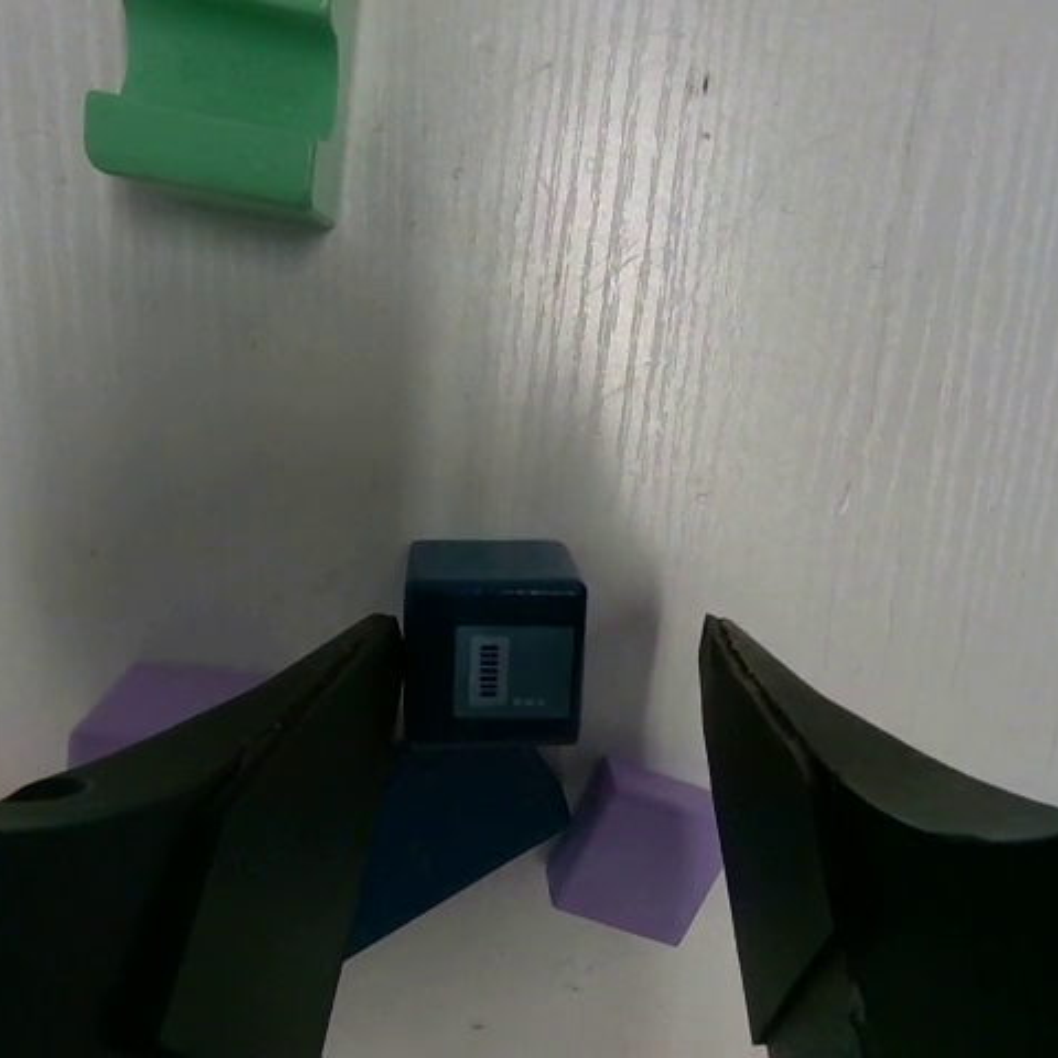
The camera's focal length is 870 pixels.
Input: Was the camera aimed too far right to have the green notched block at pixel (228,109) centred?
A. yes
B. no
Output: A. yes
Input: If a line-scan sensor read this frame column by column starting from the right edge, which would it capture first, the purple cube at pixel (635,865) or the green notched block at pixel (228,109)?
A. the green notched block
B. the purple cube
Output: B. the purple cube
